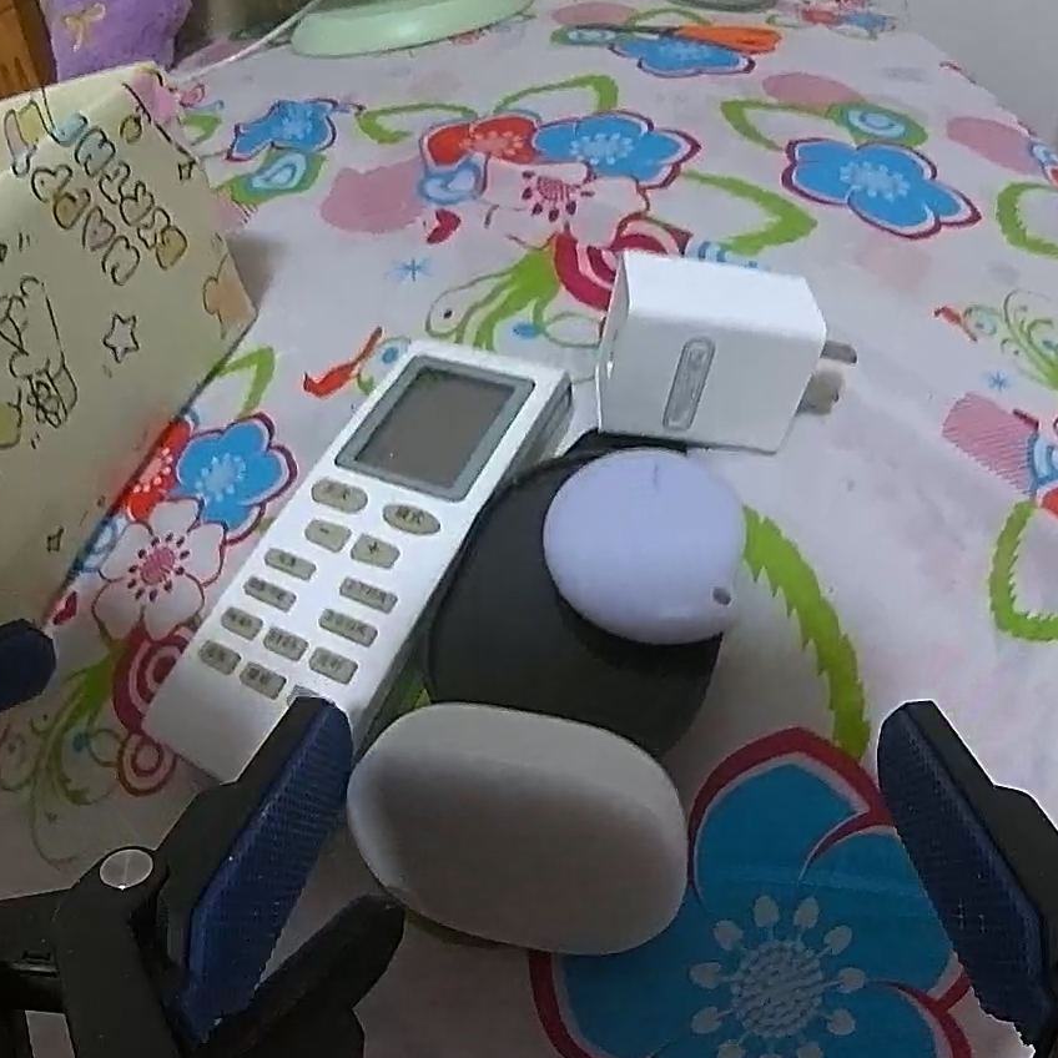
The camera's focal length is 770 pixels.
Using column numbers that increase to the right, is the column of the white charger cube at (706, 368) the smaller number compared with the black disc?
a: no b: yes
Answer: a
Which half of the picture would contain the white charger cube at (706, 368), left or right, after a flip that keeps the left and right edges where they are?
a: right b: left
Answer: a
